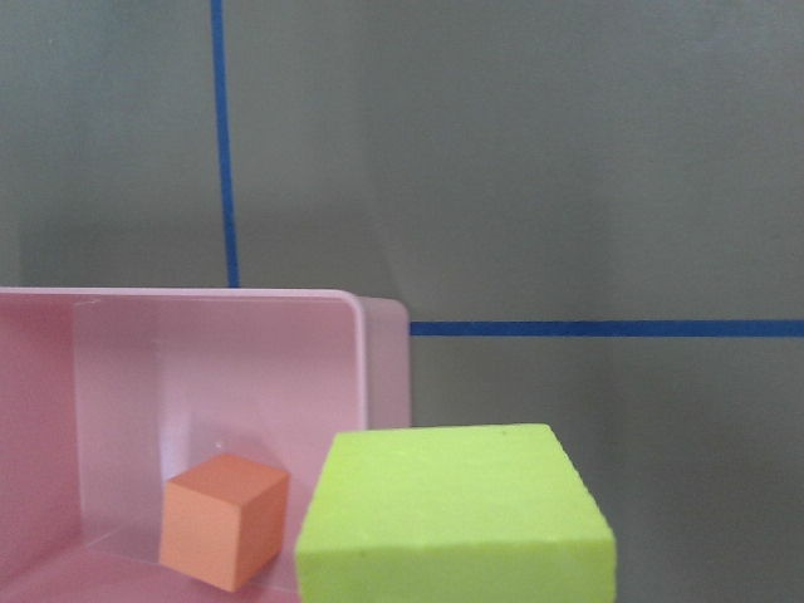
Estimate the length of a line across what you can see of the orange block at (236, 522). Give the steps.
Real span ≈ 8.1 cm
Endpoints: (164, 514), (281, 528)
Apparent span = √((281 - 164)² + (528 - 514)²) = 118 px
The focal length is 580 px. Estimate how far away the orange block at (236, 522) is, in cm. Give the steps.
Depth = focal length · real span / apparent span = 580 · 8.1 / 118 = 39.8 cm
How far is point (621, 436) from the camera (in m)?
0.36
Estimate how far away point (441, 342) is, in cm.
39.1
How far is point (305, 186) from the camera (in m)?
0.42
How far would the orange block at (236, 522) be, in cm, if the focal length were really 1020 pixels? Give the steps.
Depth = focal length · real span / apparent span = 1020 · 8.1 / 118 = 70.0 cm
